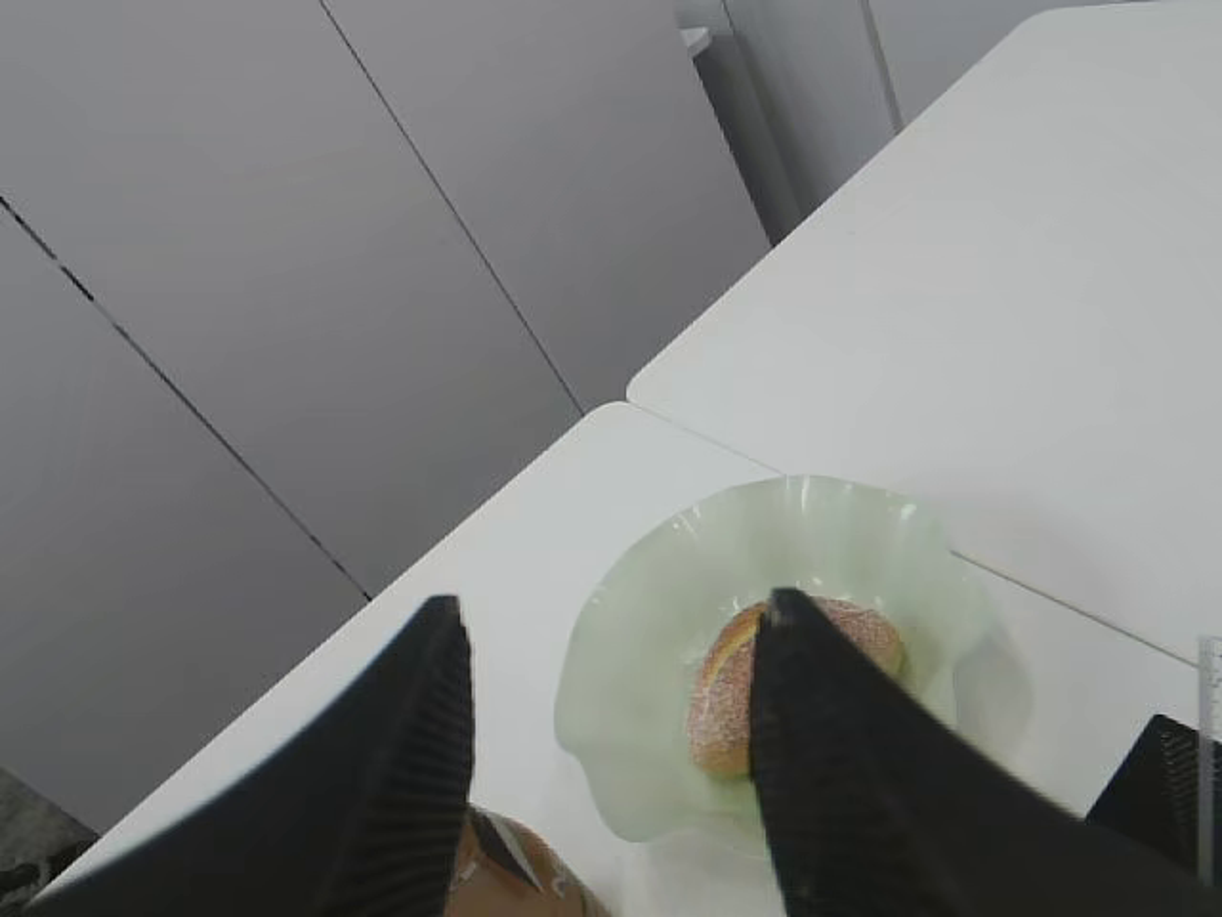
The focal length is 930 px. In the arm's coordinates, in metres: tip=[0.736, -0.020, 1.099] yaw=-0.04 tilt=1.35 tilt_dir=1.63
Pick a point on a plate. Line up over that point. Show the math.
Plate: pixel (652, 669)
Spot straight below the gripper: below the image
Error right in the image ≈ -0.106 m
Error up in the image ≈ 0.249 m
Image right, in the arm's axes = (cos(yaw), sin(yaw)) = (cos(-0.04), sin(-0.04)) = (0.999, -0.040)
Image up, in the arm's axes = (-sin(yaw), cos(yaw)) = (0.040, 0.999)
Move = error right * image right + error up * image up = -0.106 * (0.999, -0.040) + 0.249 * (0.040, 0.999) = (-0.096, 0.253) m
Target = tip + move = (0.736, -0.020) + (-0.096, 0.253) = (0.640, 0.233) m
Length of the move = sqrt((-0.096)^2 + 0.253^2) = 0.271 m
Lined up already (within 0.02 m)? 0.271 >= 0.02, so no
